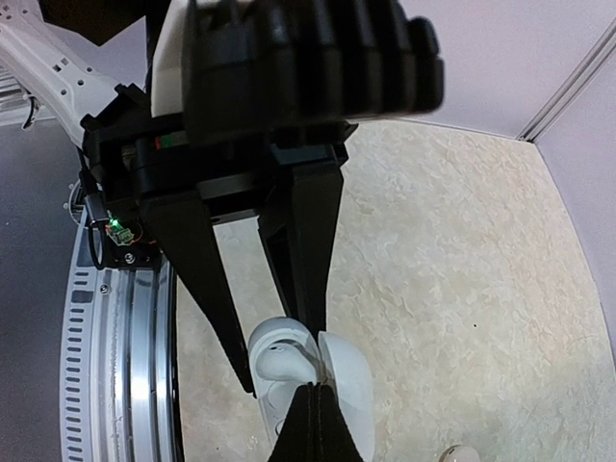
Would you say the surface at (481,135) or the surface at (57,127) is farther from the camera? Return JSON.
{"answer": "surface at (481,135)"}
which of the surface at (452,137) and the surface at (290,272) does the camera see from farther away
Return JSON.
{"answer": "surface at (452,137)"}
What distance separates the surface at (158,318) from the camera? (Unit: metres) Roughly is fine. Return JSON.
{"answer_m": 0.32}
Which has more distance from the camera: the surface at (236,349) or the surface at (571,219)? Return JSON.
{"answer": "surface at (571,219)"}
